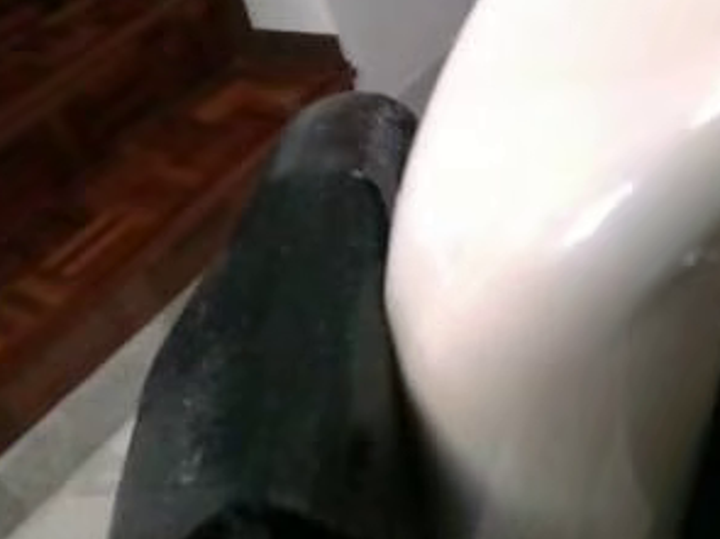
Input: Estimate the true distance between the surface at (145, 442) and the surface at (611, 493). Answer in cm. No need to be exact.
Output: Close to 3 centimetres.
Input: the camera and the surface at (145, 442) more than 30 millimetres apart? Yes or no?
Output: yes
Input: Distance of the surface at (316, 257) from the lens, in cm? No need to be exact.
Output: Approximately 7 centimetres.
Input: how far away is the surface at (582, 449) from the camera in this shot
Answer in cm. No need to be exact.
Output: Roughly 6 centimetres from the viewpoint.
